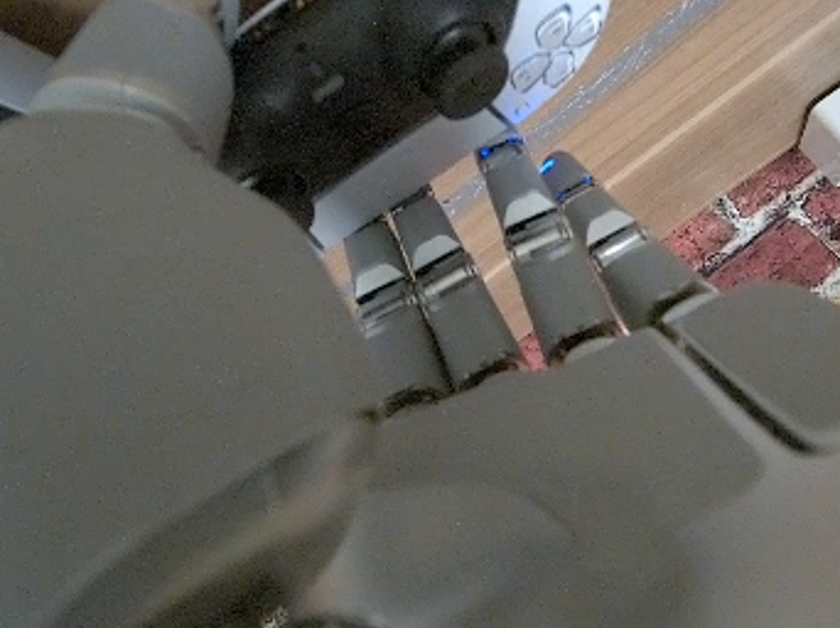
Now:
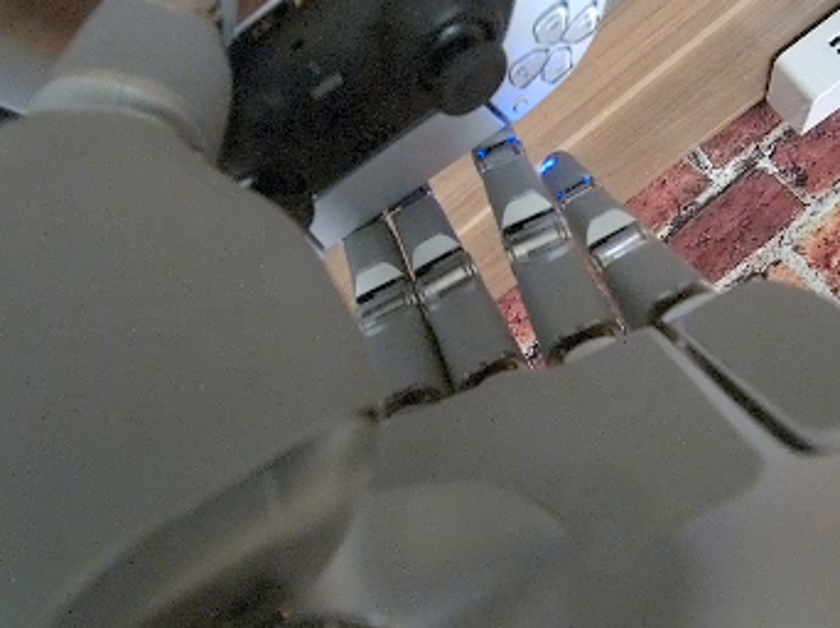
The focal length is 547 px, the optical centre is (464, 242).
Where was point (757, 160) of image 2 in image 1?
[788, 210]
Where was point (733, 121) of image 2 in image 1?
[763, 168]
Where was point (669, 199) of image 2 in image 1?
[692, 248]
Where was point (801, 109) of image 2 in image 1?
[838, 157]
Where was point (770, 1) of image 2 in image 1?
[812, 49]
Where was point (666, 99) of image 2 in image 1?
[697, 149]
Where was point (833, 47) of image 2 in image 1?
out of view
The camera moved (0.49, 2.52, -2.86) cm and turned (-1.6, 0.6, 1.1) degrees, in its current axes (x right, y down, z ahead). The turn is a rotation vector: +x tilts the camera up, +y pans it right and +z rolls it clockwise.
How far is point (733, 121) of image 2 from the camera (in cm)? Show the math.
Match in image 1: (763, 168)
Lens distortion: small, but non-square pixels can throw off triangulation
Depth: about 50.6 cm
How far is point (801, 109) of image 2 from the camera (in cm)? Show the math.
Match in image 1: (838, 157)
Lens distortion: small, but non-square pixels can throw off triangulation
Depth: about 44.9 cm
